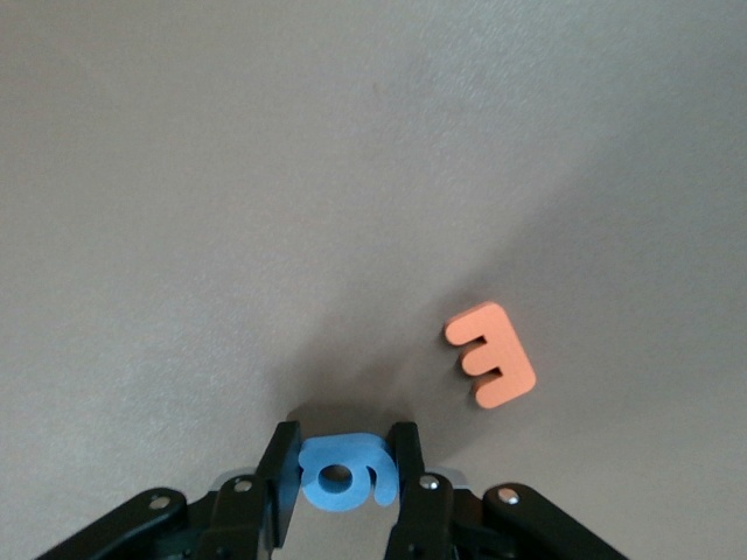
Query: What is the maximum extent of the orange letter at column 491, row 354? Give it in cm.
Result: 3.3
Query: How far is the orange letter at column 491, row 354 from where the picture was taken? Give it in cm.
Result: 14.6
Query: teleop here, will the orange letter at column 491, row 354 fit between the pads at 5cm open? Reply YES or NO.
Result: YES
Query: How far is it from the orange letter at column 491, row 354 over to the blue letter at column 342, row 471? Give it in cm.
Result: 6.7
